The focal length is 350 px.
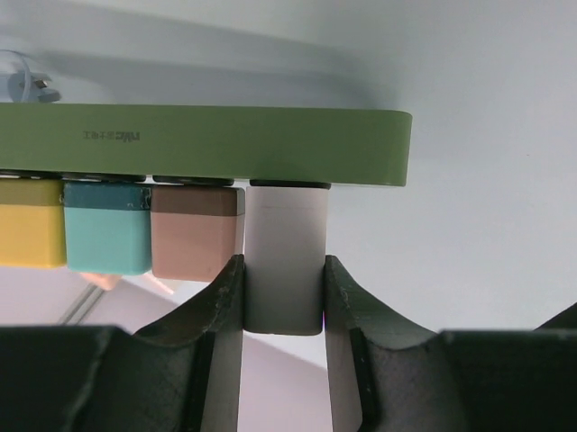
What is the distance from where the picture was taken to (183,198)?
158mm

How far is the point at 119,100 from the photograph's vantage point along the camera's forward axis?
0.818 feet

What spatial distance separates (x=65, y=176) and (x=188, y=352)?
134 mm

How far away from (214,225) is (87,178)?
0.208ft

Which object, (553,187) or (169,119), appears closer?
(169,119)

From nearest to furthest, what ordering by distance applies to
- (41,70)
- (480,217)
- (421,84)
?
(421,84) < (480,217) < (41,70)

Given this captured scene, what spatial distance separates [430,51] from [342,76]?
1.56 inches

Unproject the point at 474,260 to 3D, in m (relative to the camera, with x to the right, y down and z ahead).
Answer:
(0.115, 0.030, 0.219)

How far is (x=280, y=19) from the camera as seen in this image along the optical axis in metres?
0.153

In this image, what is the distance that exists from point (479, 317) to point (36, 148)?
0.964 ft

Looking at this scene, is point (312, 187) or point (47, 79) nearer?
point (312, 187)

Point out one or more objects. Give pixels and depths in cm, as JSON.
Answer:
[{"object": "brownish-pink plug", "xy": [196, 243], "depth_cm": 16.1}, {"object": "pale plug", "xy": [285, 226], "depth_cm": 12.7}, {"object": "yellow plug", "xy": [32, 236], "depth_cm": 16.7}, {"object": "teal plug", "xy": [105, 238], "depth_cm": 16.5}]

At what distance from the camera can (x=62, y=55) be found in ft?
0.783

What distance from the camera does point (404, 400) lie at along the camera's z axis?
54mm

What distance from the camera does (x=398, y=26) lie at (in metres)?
0.136

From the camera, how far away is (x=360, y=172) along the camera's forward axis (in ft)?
0.418

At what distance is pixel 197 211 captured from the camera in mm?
158

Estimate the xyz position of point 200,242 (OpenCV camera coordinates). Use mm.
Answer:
(-41, 13, 161)
